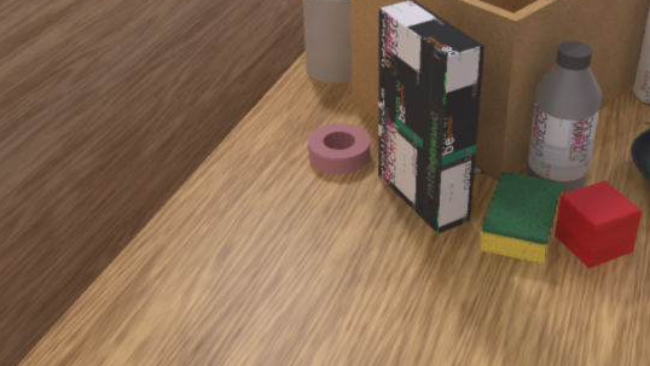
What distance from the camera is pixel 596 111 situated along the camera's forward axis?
0.76 meters

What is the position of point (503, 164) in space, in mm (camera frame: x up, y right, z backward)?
(17, 168, -810)

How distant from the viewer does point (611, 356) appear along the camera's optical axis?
64.5 centimetres

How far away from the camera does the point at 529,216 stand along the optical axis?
2.410 ft

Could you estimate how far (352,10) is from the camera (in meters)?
0.87

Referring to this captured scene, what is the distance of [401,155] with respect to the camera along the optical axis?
77.6 cm

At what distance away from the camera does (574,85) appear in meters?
0.74

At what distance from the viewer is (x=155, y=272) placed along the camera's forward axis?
2.419ft

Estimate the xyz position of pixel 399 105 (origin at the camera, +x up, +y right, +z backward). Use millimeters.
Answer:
(67, 65, -750)

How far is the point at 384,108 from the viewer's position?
77.7 cm

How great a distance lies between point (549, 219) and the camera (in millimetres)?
731

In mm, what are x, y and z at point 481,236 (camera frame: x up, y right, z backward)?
(-45, 133, -734)
